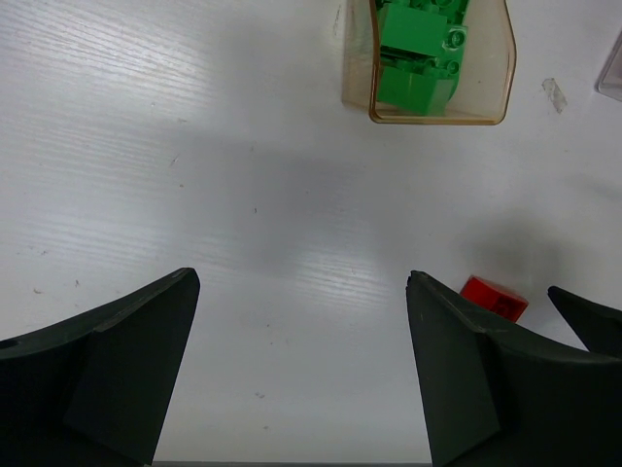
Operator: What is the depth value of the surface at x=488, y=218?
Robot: 312 millimetres
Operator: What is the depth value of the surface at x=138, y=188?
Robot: 247 millimetres
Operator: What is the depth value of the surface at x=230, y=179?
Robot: 257 millimetres
